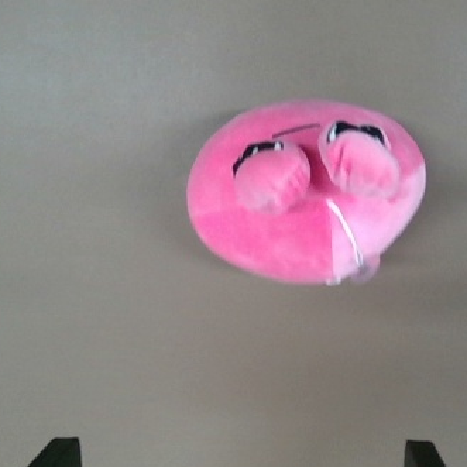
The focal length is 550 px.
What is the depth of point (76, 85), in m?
0.50
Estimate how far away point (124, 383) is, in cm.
57.6
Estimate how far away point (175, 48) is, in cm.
49.2
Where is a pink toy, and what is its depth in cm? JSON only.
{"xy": [305, 188], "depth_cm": 34.0}
